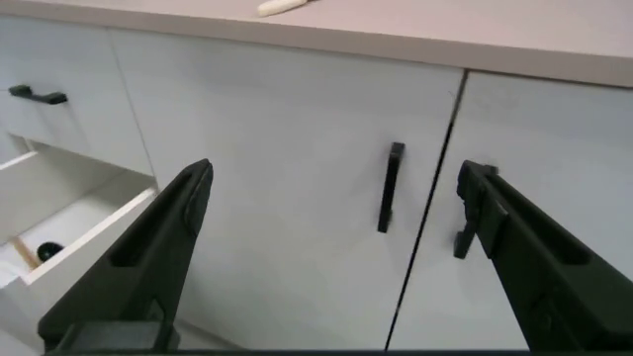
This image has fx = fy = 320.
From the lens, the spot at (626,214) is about 26 cm away.
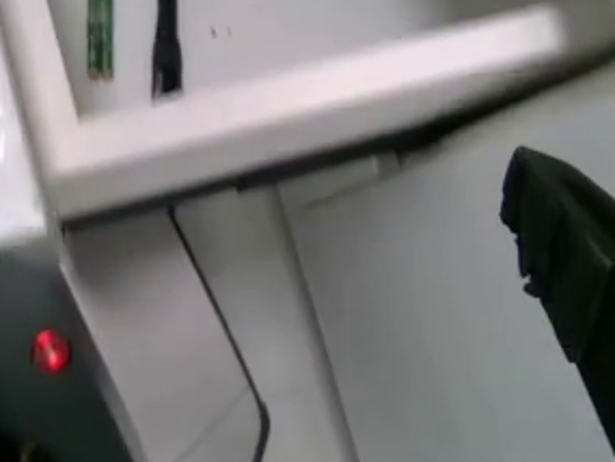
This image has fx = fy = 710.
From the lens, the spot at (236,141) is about 25 cm away.
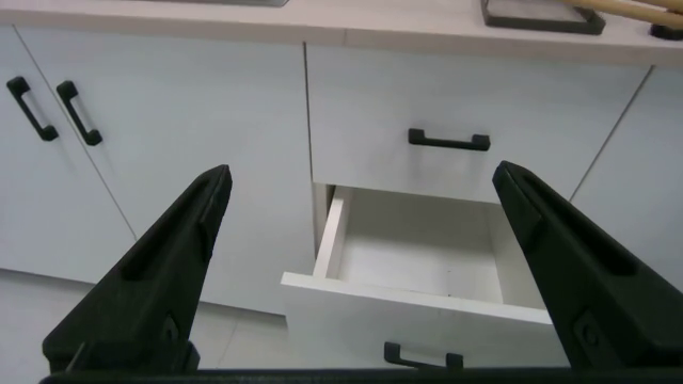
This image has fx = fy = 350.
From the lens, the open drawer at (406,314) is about 40 cm away.
